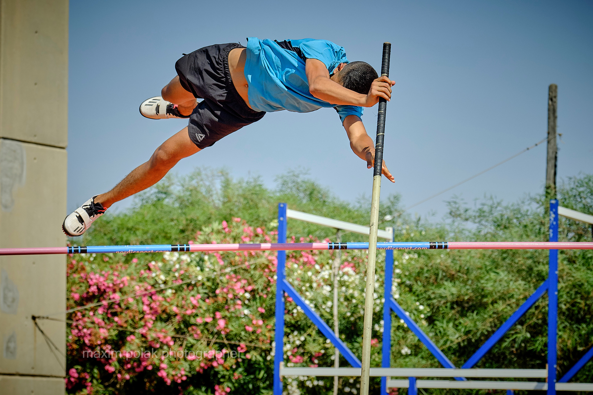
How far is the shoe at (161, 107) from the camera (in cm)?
1005.0
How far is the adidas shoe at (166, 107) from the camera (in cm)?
1005.0
